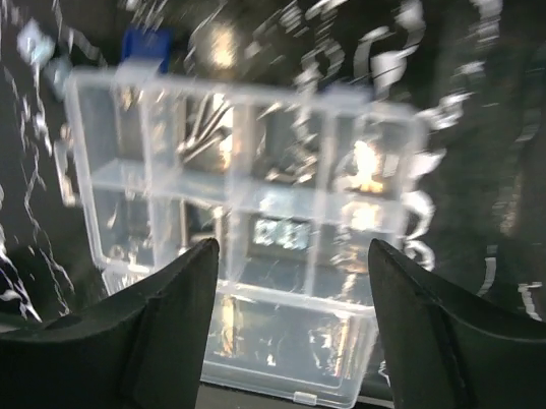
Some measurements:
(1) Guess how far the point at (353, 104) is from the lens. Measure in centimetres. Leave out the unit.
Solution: 20.0
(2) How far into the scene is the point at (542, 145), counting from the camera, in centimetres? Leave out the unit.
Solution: 22.1
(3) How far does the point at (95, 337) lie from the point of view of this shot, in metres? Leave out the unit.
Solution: 0.062
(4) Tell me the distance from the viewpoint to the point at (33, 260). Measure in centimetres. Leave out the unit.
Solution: 35.3
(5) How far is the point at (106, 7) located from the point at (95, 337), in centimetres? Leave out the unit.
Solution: 23.8
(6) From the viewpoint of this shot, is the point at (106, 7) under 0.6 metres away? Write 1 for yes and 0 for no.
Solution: 1
